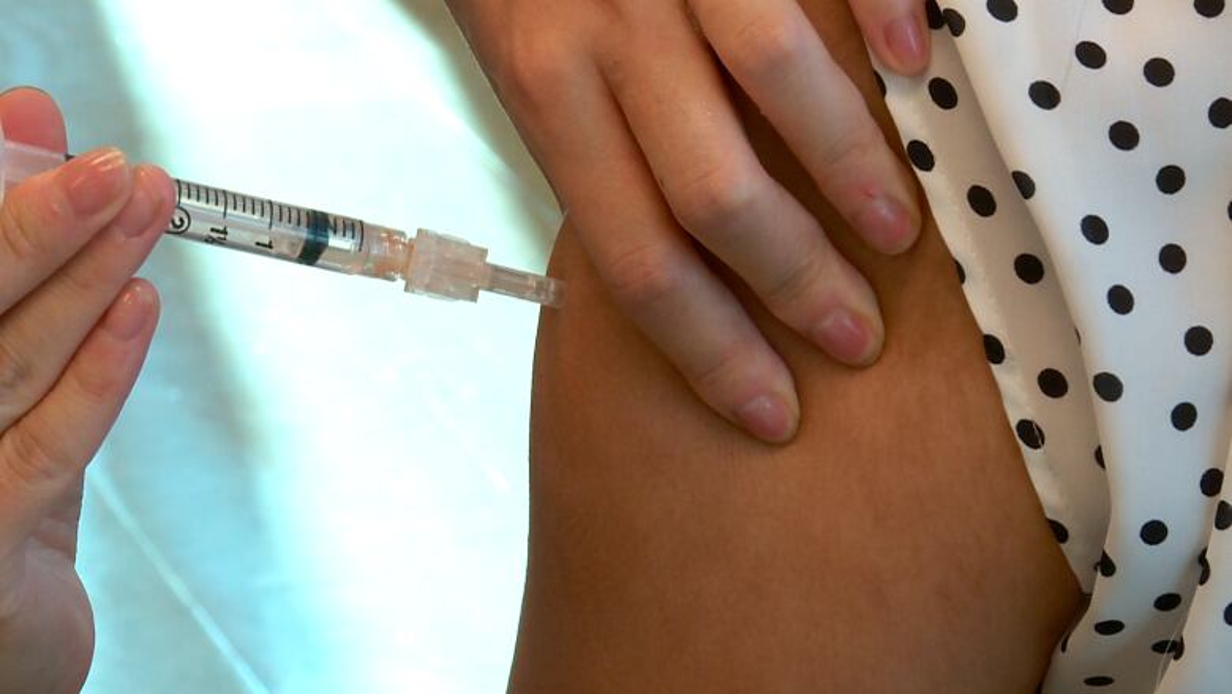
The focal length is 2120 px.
Width-wise, the syringe barrel at (280,231) comes in at 0.4 in.
The estimated depth of the syringe barrel at (280,231) from the camera is 16.4 in.
